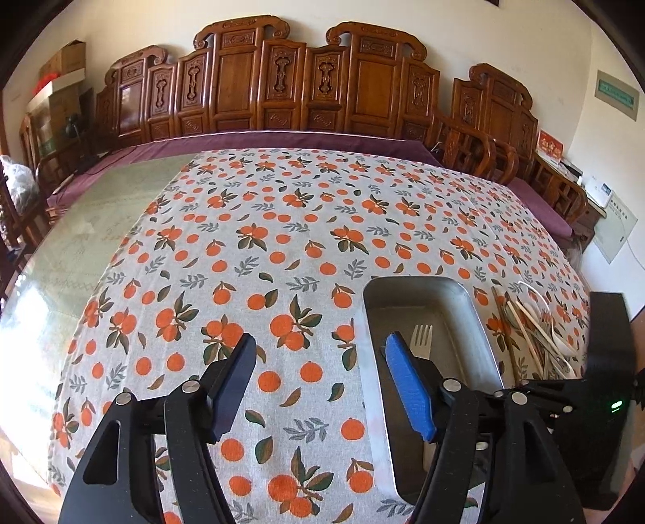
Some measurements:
camera depth of the spot at pixel (385, 435) ... 14.1 centimeters
farther target (the spot at pixel (366, 94), the spot at pixel (506, 303)) ... The spot at pixel (366, 94)
extra camera distance the tabletop at (281, 225) compared to the spot at pixel (405, 338) ... 11.4 centimeters
camera depth of the spot at pixel (498, 131) ... 101.8 centimeters
estimated 3D distance, the spot at pixel (498, 131) to the tabletop at (281, 225) ... 151.5 centimeters
the spot at pixel (281, 290) z-depth ... 28.5 centimeters
